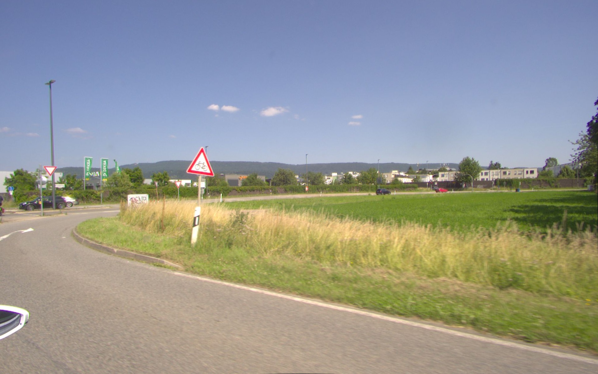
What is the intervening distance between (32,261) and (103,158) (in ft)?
247

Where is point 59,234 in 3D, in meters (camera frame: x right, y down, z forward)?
(-9.55, 1.60, 12.17)

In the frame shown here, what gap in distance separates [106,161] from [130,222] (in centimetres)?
6859

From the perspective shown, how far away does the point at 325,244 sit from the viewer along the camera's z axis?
7373mm

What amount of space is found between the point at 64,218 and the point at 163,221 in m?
14.0

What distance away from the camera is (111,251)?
8144 millimetres

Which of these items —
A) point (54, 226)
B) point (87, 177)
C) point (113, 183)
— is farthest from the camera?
point (87, 177)

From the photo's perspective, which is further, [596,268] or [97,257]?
[97,257]

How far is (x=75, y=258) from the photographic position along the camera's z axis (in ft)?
24.8

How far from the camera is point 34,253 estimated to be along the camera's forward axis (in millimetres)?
8108

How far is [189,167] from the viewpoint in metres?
8.27

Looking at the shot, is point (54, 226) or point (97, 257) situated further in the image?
point (54, 226)

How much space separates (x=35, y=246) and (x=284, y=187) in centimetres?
6945

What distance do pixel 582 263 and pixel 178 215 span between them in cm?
1151

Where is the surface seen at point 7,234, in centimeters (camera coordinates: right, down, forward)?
(-1180, 161, 1235)

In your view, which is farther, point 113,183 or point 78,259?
point 113,183

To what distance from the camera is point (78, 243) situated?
9837 mm

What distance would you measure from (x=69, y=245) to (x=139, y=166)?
74958mm

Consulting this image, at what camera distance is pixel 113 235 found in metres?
10.1

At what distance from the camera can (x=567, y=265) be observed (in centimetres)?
573

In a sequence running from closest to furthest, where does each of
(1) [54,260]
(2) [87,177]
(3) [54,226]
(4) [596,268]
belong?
(4) [596,268]
(1) [54,260]
(3) [54,226]
(2) [87,177]

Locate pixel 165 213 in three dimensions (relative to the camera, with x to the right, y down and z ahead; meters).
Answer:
(-5.25, 0.79, 12.03)

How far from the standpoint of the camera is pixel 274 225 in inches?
372
